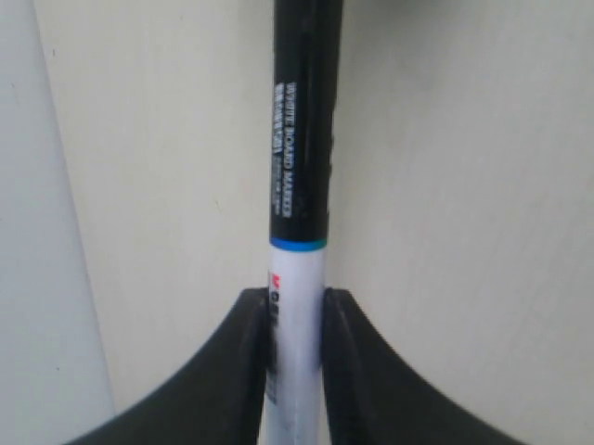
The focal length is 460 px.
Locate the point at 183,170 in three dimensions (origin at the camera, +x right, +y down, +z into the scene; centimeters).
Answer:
(-4.9, -1.4, 20.2)

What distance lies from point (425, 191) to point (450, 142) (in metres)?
0.016

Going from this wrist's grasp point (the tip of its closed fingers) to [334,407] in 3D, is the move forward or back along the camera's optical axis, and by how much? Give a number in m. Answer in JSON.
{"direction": "back", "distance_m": 0.026}

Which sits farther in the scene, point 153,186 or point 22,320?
point 22,320

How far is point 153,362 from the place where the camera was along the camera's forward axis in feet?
0.995

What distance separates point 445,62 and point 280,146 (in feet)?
0.150

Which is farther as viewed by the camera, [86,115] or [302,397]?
[86,115]

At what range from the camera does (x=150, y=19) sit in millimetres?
179

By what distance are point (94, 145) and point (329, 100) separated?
7.41 inches

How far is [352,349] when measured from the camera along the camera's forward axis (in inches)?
3.37

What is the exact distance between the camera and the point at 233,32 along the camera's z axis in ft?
0.502

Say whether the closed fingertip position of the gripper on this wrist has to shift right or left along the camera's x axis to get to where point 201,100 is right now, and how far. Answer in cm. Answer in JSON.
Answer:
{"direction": "left", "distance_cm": 3.8}

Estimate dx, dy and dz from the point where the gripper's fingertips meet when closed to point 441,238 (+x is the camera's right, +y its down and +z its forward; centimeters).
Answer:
(3.9, -2.2, 0.8)

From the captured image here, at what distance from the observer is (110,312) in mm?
321

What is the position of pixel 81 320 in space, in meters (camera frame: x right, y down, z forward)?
(-0.153, 0.085, 0.329)

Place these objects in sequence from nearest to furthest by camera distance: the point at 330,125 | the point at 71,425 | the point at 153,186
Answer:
the point at 330,125, the point at 153,186, the point at 71,425

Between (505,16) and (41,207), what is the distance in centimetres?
26.5

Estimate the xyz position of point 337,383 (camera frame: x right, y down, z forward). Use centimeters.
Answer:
(0.8, 3.6, 9.0)

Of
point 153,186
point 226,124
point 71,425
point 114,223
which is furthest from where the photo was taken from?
point 71,425

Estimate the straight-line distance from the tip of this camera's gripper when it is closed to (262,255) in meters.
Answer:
0.069

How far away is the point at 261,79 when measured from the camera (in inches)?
5.99

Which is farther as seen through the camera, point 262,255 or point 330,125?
point 262,255

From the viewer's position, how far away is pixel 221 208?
0.633ft

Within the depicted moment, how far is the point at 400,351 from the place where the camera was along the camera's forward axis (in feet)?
0.506

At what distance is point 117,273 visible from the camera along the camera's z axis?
28.9 centimetres

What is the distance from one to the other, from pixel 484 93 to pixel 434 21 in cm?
2.1

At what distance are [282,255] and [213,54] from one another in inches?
3.54
